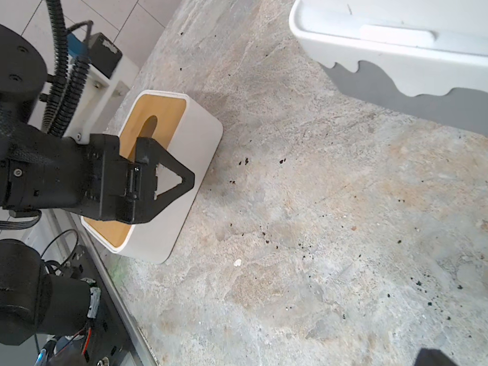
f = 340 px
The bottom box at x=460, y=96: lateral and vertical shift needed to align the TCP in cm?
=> right: 12.5, up: 3.5
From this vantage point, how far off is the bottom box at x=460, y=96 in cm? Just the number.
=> 20.1
